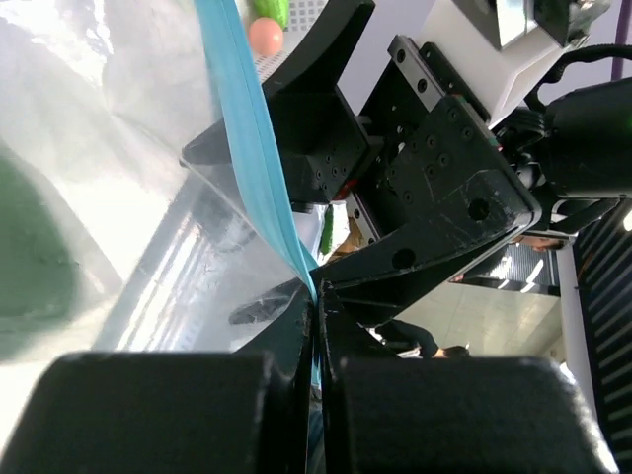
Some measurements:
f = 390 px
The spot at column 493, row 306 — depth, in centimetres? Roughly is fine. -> Roughly 420 cm
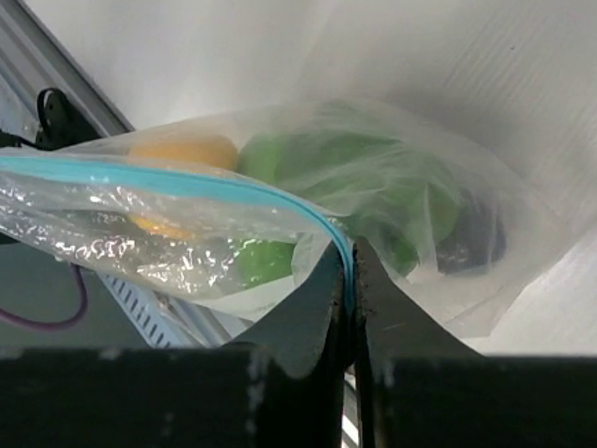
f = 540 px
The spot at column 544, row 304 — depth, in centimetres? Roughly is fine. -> Roughly 29 cm
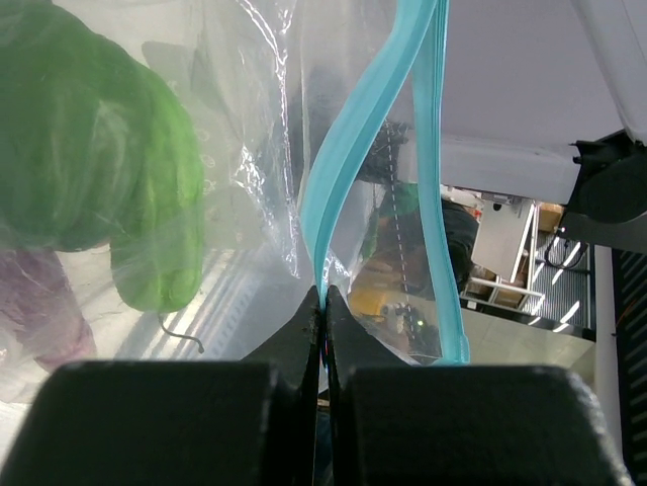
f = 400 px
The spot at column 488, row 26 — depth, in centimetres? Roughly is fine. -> Roughly 62 cm
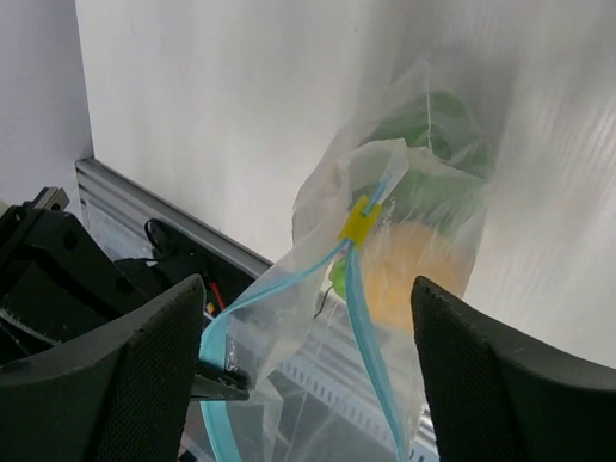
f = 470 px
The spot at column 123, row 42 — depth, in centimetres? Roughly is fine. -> Roughly 58 cm
